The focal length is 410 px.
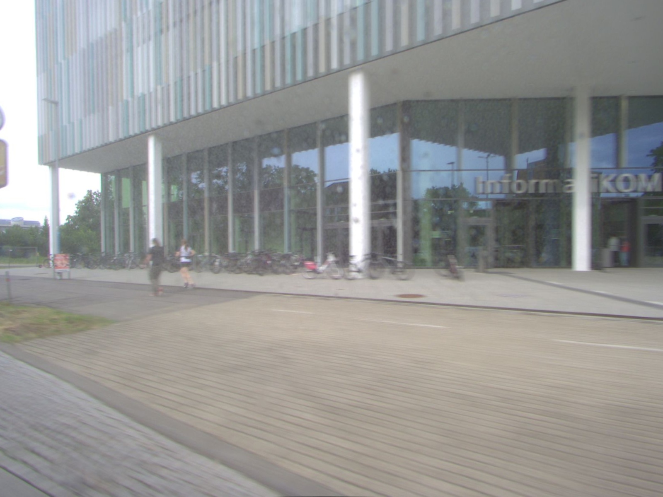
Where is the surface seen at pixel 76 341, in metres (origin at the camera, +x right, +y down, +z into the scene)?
(-4.19, 1.48, 6.56)

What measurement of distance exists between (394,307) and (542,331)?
317 cm

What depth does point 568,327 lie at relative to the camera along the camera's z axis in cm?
678

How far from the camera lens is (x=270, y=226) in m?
66.6

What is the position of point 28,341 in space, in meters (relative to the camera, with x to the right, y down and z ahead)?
(-5.17, 1.53, 6.80)

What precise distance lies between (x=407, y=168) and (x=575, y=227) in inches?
306

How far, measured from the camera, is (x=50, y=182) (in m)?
32.7

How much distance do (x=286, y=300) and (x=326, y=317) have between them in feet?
8.58

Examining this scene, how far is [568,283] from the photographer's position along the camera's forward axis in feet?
42.9

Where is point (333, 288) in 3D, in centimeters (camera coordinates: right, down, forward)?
(6, 124, 1319)

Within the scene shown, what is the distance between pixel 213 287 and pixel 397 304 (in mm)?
7584

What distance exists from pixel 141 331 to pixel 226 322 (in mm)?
1532

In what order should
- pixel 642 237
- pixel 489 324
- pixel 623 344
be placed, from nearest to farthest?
1. pixel 623 344
2. pixel 489 324
3. pixel 642 237

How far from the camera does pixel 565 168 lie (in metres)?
19.7

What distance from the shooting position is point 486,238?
1962 centimetres

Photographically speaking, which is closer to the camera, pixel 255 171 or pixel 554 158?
pixel 554 158

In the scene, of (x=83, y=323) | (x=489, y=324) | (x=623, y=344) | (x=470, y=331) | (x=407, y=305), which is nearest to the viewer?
(x=623, y=344)

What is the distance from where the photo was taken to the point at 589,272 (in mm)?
17397

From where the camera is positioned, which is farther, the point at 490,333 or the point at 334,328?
the point at 334,328

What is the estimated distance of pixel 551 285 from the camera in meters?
12.5

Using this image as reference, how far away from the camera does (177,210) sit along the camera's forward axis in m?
30.2

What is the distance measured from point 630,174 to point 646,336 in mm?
16936

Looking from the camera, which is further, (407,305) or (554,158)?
(554,158)
